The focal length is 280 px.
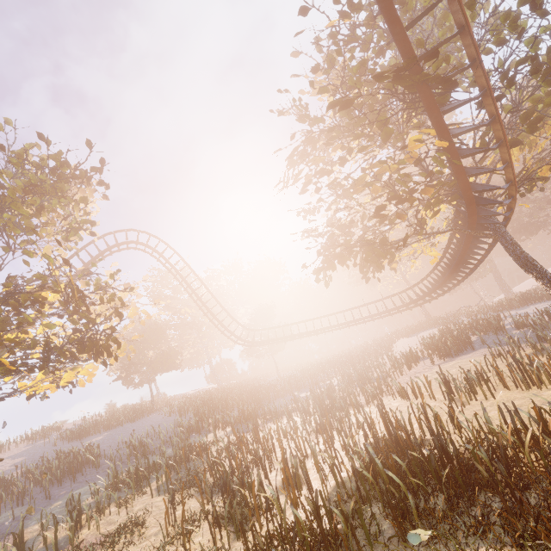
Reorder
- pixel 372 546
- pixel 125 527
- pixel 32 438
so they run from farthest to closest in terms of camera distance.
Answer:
pixel 32 438, pixel 125 527, pixel 372 546

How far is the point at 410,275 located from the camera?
70.8m

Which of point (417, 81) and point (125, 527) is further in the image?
point (125, 527)

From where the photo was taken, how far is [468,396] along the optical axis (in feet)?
34.8

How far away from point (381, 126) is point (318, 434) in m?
13.1

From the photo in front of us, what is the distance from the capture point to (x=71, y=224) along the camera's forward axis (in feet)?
43.3

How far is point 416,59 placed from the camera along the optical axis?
23.7 feet

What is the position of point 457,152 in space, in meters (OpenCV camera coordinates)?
(6.46, -4.35, 9.77)

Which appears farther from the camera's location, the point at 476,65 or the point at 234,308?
the point at 234,308

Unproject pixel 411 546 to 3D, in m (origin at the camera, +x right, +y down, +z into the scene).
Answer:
(2.60, 5.17, 5.26)

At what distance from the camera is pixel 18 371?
10.2 metres

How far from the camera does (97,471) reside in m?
16.9

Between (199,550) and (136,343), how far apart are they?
1514 inches

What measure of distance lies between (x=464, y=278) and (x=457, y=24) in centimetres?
1820

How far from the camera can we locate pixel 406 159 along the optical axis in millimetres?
10352

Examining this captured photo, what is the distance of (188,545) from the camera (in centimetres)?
752

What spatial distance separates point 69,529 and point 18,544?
1.93 m

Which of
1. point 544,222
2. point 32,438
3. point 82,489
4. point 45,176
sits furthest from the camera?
point 544,222

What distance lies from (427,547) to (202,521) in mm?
6627

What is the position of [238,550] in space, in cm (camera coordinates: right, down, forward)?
(-90, 659, 660)

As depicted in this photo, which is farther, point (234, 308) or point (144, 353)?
point (234, 308)

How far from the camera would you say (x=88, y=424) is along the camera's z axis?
1341 inches

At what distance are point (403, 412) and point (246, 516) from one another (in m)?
7.51
